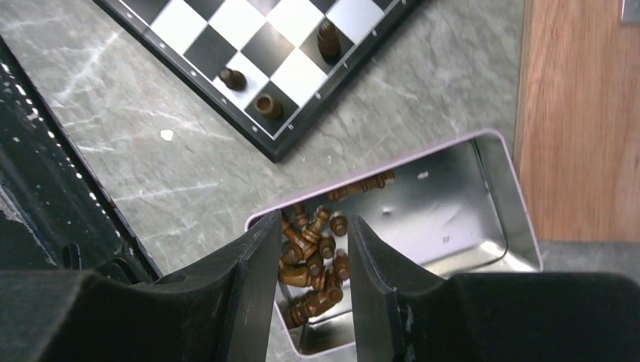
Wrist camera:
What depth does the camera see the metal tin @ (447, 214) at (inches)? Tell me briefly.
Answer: Depth: 10.8 inches.
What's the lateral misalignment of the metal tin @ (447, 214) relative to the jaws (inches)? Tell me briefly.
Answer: 4.3 inches right.
